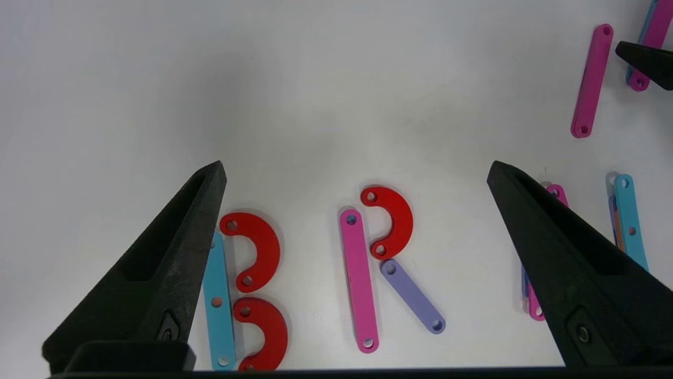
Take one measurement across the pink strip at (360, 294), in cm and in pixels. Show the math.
True span ≈ 13.3 cm
Edges: (349, 209), (369, 352)
Span in pixels = √((369 − 349)² + (352 − 209)²) = 144 px
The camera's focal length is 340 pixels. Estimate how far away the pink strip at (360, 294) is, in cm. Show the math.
Distance = focal length × true span ÷ span in pixels = 340 × 13.3 ÷ 144 = 31.4 cm
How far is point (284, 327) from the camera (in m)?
0.299
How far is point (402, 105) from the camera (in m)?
0.332
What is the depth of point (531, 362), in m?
0.337
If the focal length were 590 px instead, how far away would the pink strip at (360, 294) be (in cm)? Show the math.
Distance = focal length × true span ÷ span in pixels = 590 × 13.3 ÷ 144 = 54.5 cm
